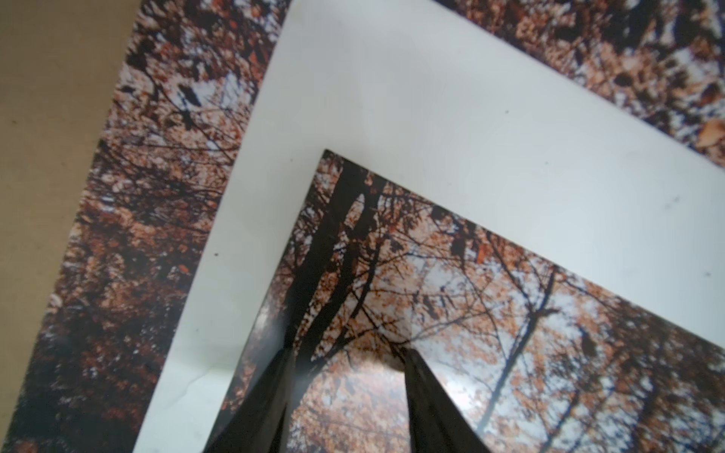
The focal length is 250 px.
point (350, 276) distance from lens: 3in.
point (128, 31) → point (350, 276) length: 4in.
point (273, 165) ↔ point (544, 419) distance: 5in.
